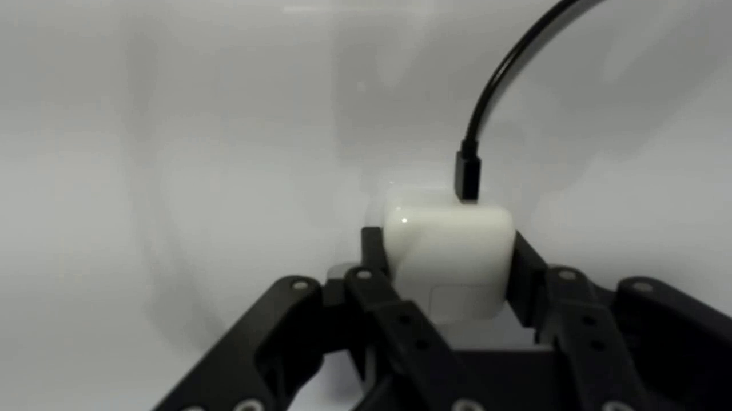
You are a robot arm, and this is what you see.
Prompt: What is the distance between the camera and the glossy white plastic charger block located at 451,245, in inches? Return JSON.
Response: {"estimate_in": 5.7}

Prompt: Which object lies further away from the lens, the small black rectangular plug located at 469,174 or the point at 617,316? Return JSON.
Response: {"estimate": "small black rectangular plug located at 469,174"}

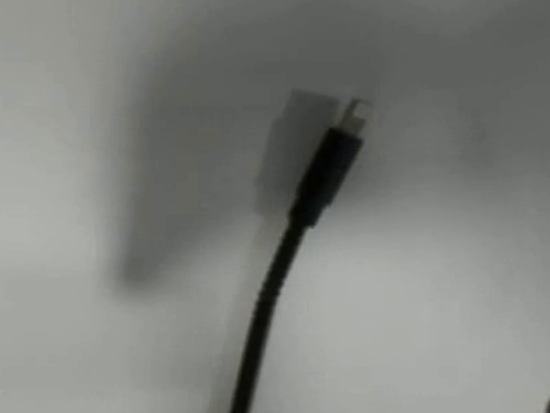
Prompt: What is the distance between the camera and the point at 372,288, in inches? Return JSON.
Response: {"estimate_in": 8.4}

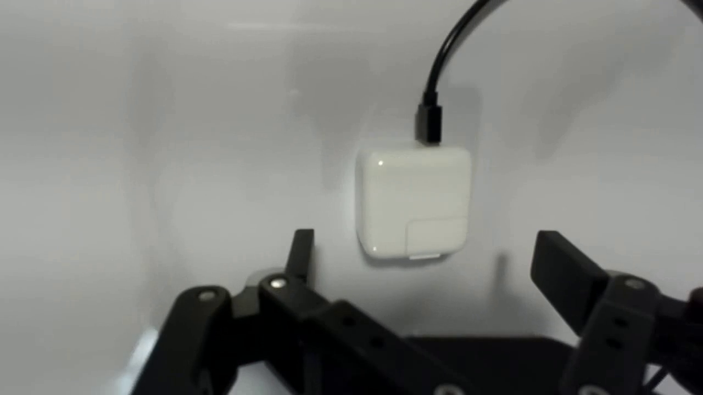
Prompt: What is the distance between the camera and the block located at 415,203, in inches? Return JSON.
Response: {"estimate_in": 6.5}

